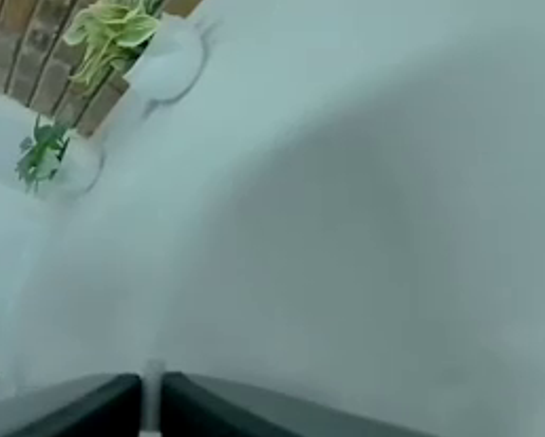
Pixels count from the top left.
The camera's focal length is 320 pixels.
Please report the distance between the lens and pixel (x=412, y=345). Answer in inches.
3.3
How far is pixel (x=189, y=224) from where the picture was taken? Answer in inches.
6.5
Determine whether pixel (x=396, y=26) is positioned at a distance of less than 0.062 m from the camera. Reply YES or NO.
NO
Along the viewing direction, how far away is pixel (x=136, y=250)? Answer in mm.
192
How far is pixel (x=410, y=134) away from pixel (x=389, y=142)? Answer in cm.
0.7
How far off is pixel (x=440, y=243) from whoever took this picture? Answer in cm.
9.0
